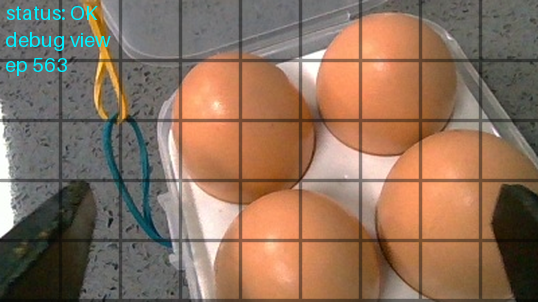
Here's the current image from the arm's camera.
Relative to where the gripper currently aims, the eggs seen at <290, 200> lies 0.1 in to the right and 0.7 in down.
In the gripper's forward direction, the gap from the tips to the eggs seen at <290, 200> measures 0.7 in.
